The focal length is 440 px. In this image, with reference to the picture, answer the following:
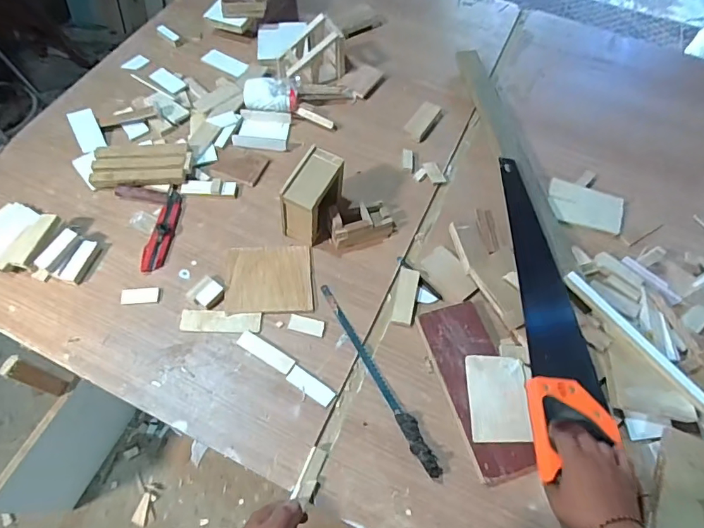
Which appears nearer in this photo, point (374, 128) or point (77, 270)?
point (77, 270)

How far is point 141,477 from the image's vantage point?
122.7 centimetres

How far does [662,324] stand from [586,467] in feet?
1.02

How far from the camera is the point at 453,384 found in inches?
24.74

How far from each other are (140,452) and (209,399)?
828mm

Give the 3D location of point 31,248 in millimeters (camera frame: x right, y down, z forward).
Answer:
(-494, -24, 673)

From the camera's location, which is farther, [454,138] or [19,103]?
[19,103]

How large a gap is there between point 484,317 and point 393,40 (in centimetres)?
69.6

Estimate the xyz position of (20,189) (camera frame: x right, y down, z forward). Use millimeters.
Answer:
(-597, -134, 784)

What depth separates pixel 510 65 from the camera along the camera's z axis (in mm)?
1028

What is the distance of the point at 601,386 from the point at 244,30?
99.3 cm

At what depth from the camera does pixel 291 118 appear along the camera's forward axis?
87.1 cm

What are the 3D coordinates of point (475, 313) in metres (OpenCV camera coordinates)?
(0.192, 0.077, 0.695)

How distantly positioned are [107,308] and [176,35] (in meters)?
0.67

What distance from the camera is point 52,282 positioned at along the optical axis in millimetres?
690

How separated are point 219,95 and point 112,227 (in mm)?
355

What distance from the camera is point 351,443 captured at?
23.83 inches

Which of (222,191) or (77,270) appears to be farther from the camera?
(222,191)

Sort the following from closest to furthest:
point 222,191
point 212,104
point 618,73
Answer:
point 222,191 → point 212,104 → point 618,73

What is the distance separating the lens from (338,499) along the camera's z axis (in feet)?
1.85

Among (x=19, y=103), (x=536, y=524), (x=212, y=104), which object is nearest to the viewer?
(x=536, y=524)

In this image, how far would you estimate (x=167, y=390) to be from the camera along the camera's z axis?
2.043 feet

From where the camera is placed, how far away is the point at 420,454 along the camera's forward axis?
0.59 m
